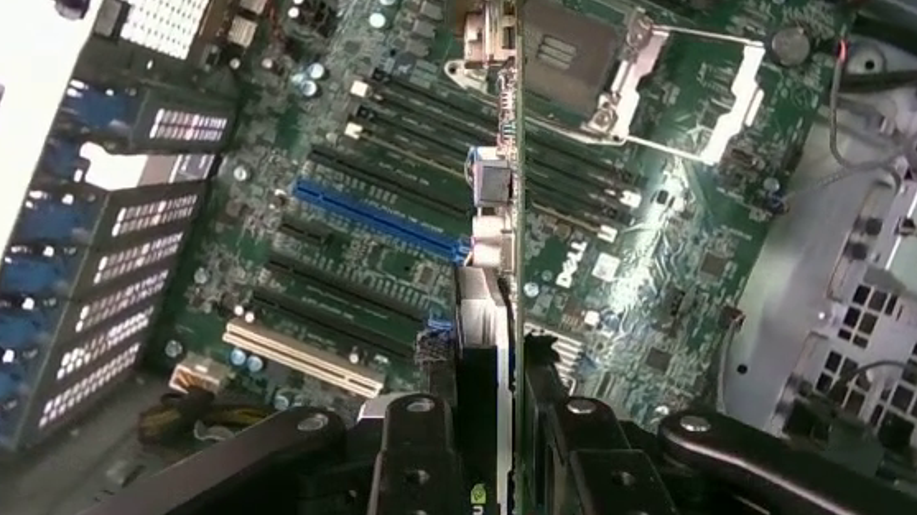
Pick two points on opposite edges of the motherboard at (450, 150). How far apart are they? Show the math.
True size: about 30.0 cm
Edge pixels: (216, 71), (757, 254)
Apparent size = sqrt((757 - 216)^2 + (254 - 71)^2) = 571 px
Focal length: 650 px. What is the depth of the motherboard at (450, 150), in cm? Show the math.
Distance = focal length * true size / apparent size = 650 * 30.0 / 571 = 34.2 cm
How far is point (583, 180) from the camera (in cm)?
34.2
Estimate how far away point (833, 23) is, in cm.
34.6
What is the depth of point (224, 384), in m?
0.334
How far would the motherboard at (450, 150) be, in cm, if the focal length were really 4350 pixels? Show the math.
Distance = focal length * true size / apparent size = 4350 * 30.0 / 571 = 228.5 cm
